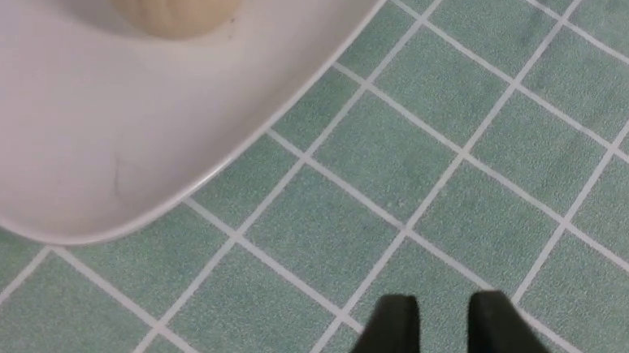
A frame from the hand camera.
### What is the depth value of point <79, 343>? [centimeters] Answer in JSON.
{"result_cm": 26.7}

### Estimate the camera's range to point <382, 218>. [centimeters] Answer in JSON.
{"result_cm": 28.1}

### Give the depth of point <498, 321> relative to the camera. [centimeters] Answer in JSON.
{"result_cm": 10.2}

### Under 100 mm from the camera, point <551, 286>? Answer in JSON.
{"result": false}

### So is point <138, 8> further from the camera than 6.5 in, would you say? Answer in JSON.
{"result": true}

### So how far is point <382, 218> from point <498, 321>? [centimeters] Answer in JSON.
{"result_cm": 18.0}

